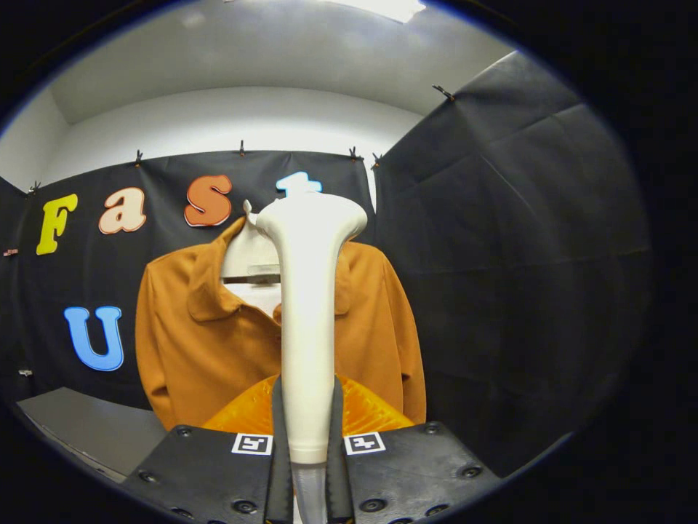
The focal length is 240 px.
Roughly how far is the steamer at 310,319 from the shirt at 201,342 in the actual scene, in meters?
0.234 m
Roughly how far is the spot at 198,143 from the spot at 154,120 in the actual scene, in meters?
0.448 m
Roughly how far is the spot at 404,354 from the spot at 304,402 in the actual scene, in meters?
0.282 m
Roughly how far is the spot at 224,321 from the spot at 156,137 in the actual scene, in meters?
1.258 m
For the steamer at 310,319 and the shirt at 201,342, which is farther from the camera?
The shirt
Depth check: which is nearer the camera, the spot at 224,321 or the spot at 198,143?
The spot at 224,321
